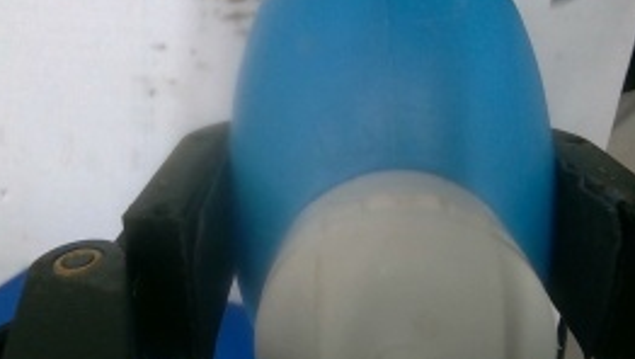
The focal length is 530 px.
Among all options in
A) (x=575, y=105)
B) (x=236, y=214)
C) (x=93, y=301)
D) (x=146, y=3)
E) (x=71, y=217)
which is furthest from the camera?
(x=71, y=217)

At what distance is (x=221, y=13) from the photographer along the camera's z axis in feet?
1.069

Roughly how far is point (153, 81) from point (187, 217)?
0.298 meters

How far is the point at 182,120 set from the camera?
1.159ft

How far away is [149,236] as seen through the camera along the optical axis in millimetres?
73

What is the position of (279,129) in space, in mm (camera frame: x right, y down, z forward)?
(-6, -8, 84)

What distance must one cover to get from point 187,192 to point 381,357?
37 millimetres

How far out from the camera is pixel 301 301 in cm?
6.2

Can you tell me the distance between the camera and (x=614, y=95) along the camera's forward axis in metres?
0.304

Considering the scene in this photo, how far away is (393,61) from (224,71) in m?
0.274

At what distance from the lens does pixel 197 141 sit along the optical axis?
97mm

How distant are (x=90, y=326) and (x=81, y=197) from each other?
0.356m

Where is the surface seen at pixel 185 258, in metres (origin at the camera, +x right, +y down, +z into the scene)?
(-0.018, 0.011, 0.074)

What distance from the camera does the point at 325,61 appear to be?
0.270 ft

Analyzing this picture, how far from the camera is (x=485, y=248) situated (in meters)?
0.062

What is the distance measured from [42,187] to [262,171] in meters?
0.362

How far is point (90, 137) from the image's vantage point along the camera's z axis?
37.0 centimetres

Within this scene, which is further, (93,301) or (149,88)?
(149,88)

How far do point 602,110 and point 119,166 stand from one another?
318 mm

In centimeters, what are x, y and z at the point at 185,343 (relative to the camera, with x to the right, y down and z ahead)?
(-1.9, 2.4, 7.9)

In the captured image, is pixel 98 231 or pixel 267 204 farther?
pixel 98 231

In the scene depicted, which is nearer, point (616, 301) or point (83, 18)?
point (616, 301)

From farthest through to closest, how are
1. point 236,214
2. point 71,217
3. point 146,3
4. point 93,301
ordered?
1. point 71,217
2. point 146,3
3. point 236,214
4. point 93,301
